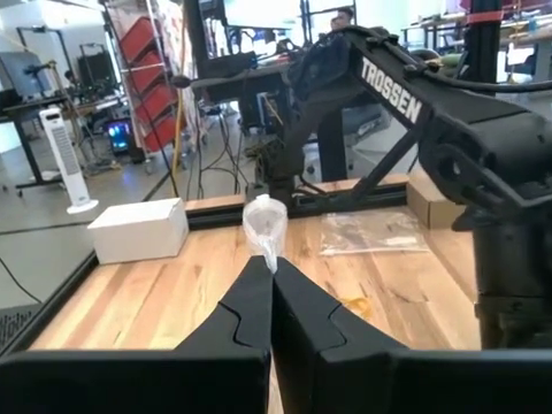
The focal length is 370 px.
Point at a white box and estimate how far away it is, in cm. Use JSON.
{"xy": [138, 230], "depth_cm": 67.3}
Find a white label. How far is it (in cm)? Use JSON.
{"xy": [397, 96], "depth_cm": 32.9}
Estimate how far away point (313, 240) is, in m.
0.65
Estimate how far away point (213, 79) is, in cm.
105.4
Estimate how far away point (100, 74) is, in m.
4.44
